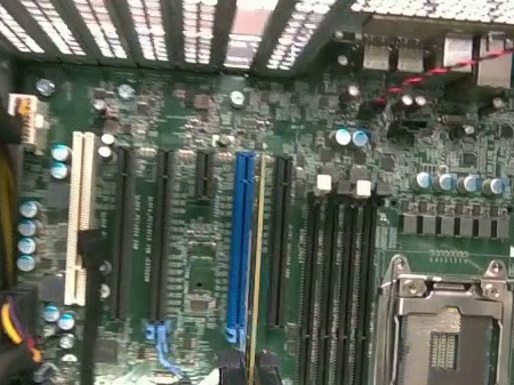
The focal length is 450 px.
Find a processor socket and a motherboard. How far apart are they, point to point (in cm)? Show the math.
Processor socket: pixel (444, 327), depth ≈ 24.4 cm
Motherboard: pixel (323, 221), depth ≈ 24.1 cm
Gap across the image ≈ 8.9 cm
Depth gap = 24.4 − 24.1 = 0.3 cm
Straight-line distance = √(gap across the image² + depth gap²) = √(8.9² + 0.3²) = 8.9 cm
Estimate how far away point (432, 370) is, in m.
0.24
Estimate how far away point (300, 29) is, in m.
0.18
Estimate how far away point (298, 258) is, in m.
0.24
